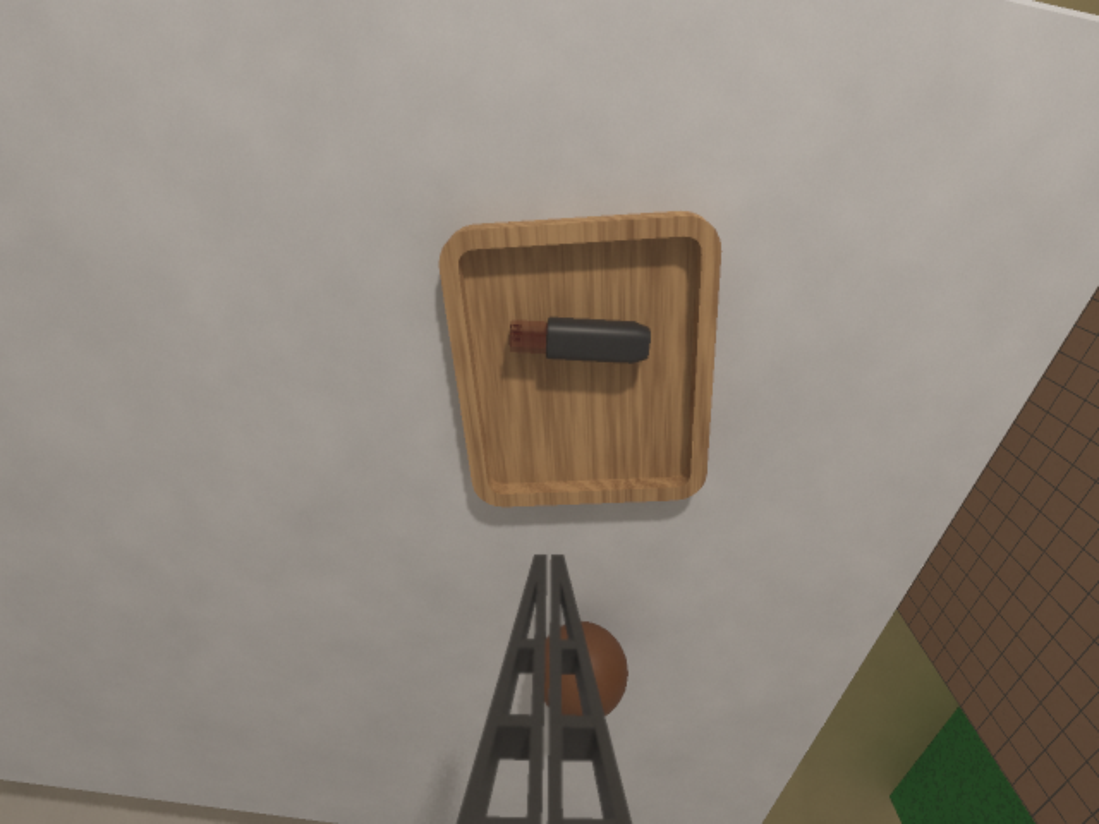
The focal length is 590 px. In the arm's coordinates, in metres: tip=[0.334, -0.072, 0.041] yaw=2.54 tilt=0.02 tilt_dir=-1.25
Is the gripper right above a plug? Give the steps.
Plug: pixel (582, 339)
Where the gripper would land: (557, 356)
Error right in the image: about 0.010 m
Error up in the image: about 0.014 m
Image right, in the arm's axes = (cos(yaw), sin(yaw)) = (cos(2.54), sin(2.54)) = (-0.824, 0.566)
Image up, in the arm's axes = (-sin(yaw), cos(yaw)) = (-0.566, -0.824)
Move = error right * image right + error up * image up = 0.010 * (-0.824, 0.566) + 0.014 * (-0.566, -0.824) = (-0.016, -0.006) m
New position = tip + move = (0.334, -0.072) + (-0.016, -0.006) = (0.318, -0.078) m
Length of the move = sqrt((-0.016)^2 + (-0.006)^2) = 0.017 m
Lined up (within 0.02 m)? 0.017 < 0.02, so yes
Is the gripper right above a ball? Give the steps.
Ball: pixel (605, 672)
Where the gripper would land: (557, 356)
Error right in the image: about 0.026 m
Error up in the image: about -0.152 m
Image right, in the arm's axes = (cos(yaw), sin(yaw)) = (cos(2.54), sin(2.54)) = (-0.824, 0.566)
Image up, in the arm's axes = (-sin(yaw), cos(yaw)) = (-0.566, -0.824)
Move = error right * image right + error up * image up = 0.026 * (-0.824, 0.566) + (-0.152) * (-0.566, -0.824) = (0.065, 0.140) m
New position = tip + move = (0.334, -0.072) + (0.065, 0.140) = (0.399, 0.068) m
Length of the move = sqrt(0.065^2 + 0.140^2) = 0.154 m
Lined up (within 0.02 m)? 0.154 >= 0.02, so no
